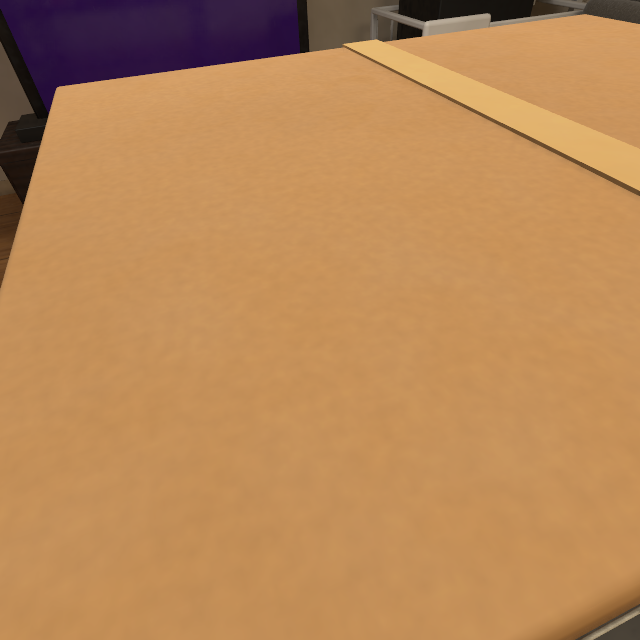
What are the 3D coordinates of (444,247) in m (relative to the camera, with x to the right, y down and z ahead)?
(0.047, -0.028, 0.162)

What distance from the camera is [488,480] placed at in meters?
0.096

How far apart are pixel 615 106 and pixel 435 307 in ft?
0.751

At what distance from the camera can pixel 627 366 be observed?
0.386ft

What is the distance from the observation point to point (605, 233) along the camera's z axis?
16.4cm

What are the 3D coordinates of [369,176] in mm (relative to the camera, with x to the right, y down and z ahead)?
(24, -70, 208)

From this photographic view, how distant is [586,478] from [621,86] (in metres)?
0.310

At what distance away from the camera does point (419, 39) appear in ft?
1.370

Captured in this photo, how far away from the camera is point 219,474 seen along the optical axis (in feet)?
0.328

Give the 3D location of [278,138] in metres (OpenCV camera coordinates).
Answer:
(-0.024, -0.106, 0.248)

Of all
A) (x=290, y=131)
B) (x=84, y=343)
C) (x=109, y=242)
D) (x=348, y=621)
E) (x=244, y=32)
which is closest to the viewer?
(x=348, y=621)

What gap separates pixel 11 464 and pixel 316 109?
260 mm

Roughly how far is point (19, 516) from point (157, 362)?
0.048 m

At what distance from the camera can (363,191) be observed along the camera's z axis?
0.197 meters

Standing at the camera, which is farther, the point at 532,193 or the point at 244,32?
the point at 244,32

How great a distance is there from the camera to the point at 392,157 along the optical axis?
223mm

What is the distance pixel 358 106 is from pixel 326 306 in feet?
0.652

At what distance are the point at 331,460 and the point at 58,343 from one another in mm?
94

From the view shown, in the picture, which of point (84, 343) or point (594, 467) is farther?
point (84, 343)

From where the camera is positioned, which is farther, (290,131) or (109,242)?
(290,131)

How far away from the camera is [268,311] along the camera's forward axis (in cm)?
14.0

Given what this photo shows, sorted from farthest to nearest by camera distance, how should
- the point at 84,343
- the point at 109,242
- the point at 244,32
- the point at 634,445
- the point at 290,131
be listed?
the point at 244,32
the point at 290,131
the point at 109,242
the point at 84,343
the point at 634,445

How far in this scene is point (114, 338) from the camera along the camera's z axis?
13.4cm
